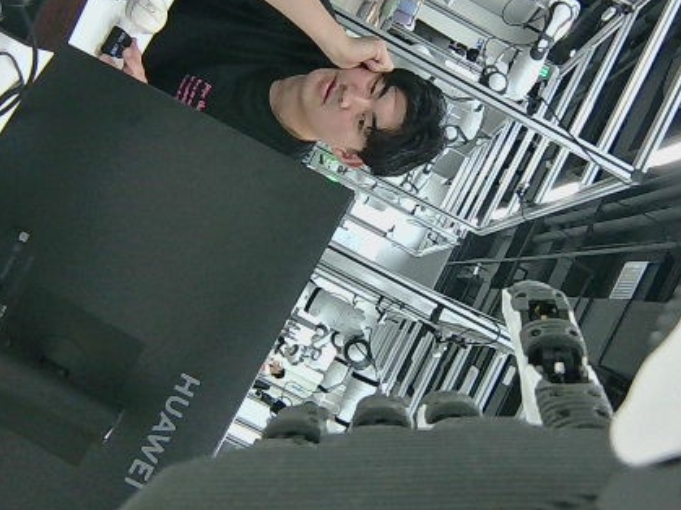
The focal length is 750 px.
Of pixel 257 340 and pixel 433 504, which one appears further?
pixel 257 340

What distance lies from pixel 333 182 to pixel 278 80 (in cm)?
74.6

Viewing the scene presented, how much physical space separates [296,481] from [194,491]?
0.012 metres

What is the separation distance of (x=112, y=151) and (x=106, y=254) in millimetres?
95

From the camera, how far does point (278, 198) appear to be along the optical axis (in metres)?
0.692

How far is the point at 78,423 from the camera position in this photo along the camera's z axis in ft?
2.014

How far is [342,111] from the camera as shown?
50.83 inches

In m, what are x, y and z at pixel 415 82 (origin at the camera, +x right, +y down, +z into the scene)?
(0.127, -0.295, 1.273)

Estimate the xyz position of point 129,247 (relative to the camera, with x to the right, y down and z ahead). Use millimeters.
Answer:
(-190, -7, 699)

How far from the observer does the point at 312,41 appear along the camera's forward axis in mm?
1398

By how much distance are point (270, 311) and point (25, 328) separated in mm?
220

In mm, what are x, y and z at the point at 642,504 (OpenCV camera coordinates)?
(31, 26, 77)

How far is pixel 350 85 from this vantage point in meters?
1.275

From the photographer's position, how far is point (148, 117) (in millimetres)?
711

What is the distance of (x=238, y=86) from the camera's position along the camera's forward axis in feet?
4.509

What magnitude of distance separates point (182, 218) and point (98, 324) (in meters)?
0.120

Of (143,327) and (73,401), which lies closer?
(73,401)

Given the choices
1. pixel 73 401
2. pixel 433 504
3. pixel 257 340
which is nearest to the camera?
pixel 433 504

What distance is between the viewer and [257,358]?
0.681m

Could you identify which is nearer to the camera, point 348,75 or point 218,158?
point 218,158

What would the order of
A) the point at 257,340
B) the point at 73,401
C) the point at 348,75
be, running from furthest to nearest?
1. the point at 348,75
2. the point at 257,340
3. the point at 73,401

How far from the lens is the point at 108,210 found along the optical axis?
70.4 cm

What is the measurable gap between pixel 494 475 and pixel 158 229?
635mm
